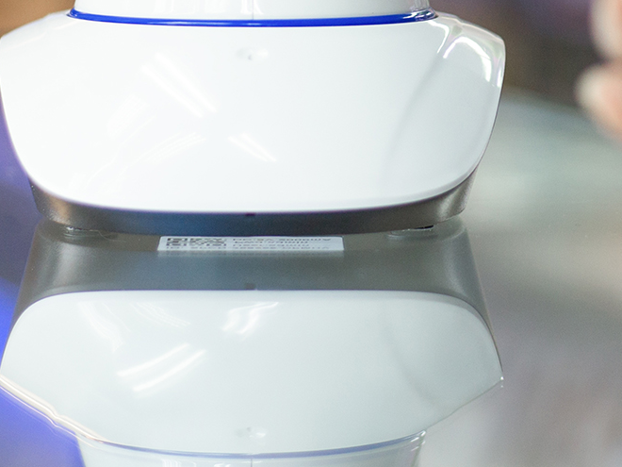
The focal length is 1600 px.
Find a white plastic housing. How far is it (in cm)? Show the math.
Location: (248, 111)
Endpoints: (7, 111), (494, 111)
Size in the image = 494 - 7 = 487 px
True size ~ 9.5 cm
Distance from the camera = focal length * true size / size in the image = 1600 * 9.5 / 487 = 31.2 cm
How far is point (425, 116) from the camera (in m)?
0.31
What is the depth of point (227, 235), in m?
0.30
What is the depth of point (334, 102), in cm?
31.0
